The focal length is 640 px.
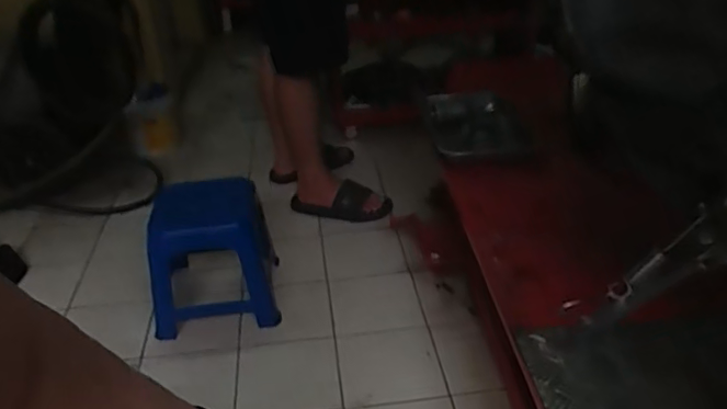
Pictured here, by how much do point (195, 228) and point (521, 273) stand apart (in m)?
0.670

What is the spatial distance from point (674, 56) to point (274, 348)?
0.923 m

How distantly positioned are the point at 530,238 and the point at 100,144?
1.385 m

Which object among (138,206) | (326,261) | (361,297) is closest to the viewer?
(361,297)

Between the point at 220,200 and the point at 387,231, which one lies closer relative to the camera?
the point at 220,200

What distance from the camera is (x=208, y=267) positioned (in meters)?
1.579

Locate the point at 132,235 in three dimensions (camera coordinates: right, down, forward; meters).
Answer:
(-0.709, 0.094, 1.960)

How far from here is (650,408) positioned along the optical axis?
728 mm

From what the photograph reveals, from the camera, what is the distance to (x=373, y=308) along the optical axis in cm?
144.8

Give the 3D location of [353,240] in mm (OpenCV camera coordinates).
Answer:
(-27, 97, 1720)

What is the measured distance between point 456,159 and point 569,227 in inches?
12.99

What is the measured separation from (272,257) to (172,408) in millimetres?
1328

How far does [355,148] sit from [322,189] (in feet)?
1.387

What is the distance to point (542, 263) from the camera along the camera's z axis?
94.9 centimetres

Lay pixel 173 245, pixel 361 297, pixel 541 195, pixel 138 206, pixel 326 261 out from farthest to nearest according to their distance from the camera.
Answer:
pixel 138 206, pixel 326 261, pixel 361 297, pixel 173 245, pixel 541 195

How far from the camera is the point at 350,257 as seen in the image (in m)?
1.654

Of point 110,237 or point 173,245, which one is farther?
point 110,237

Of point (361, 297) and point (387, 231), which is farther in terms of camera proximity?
point (387, 231)

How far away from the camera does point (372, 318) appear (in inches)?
55.65

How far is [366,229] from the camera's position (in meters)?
1.746

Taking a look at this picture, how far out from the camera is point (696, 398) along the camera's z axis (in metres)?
0.721

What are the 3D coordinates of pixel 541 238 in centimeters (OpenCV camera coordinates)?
(28.2, 5.4, 101.7)

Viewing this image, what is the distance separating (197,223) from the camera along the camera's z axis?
1.305 m
